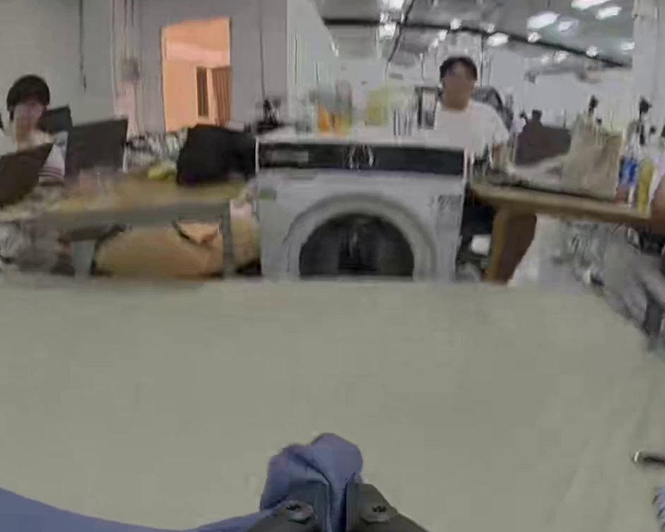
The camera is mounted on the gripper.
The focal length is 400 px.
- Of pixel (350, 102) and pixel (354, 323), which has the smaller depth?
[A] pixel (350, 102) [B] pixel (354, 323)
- B
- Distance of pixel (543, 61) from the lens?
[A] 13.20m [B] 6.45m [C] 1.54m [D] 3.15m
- B
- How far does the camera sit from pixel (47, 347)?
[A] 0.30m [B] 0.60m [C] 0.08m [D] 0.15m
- B
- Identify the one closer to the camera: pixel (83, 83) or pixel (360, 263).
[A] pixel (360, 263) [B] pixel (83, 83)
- A
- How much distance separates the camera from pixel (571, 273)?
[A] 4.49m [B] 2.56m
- B
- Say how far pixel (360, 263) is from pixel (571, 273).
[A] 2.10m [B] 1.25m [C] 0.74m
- A
